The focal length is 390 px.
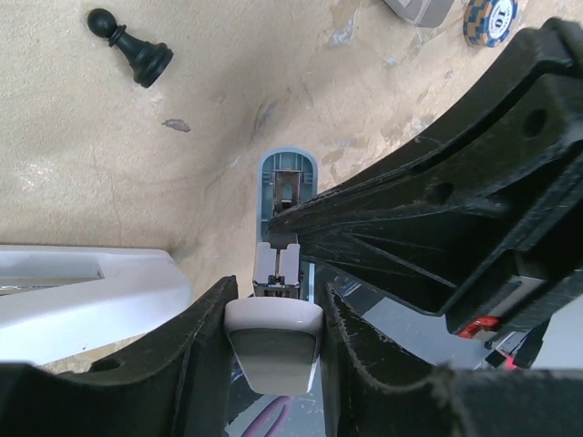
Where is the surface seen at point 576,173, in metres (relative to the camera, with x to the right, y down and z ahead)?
(0.071, -0.011, 0.095)

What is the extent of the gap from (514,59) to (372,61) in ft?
0.492

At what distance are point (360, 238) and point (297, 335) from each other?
0.057 meters

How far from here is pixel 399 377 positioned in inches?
2.50

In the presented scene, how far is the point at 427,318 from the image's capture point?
473 mm

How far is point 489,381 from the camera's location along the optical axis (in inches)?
1.28

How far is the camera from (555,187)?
0.099 meters

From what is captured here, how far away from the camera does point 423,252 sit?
15.0 cm

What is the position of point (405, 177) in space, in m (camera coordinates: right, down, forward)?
(0.040, -0.014, 0.135)

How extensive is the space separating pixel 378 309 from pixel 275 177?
0.867ft

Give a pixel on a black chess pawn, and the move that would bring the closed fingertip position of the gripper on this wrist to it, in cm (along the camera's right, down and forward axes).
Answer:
(134, 50), offset (-6.0, -9.6, 1.6)

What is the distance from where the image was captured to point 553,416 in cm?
3.1

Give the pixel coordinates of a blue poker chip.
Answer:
(489, 14)

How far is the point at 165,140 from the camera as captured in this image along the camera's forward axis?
202 millimetres

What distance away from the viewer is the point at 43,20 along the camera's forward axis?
15.3 cm

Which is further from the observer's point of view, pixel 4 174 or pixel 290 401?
pixel 290 401

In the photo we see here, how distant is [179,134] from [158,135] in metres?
0.011

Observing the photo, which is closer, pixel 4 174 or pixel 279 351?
pixel 279 351

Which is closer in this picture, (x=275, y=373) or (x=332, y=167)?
(x=275, y=373)
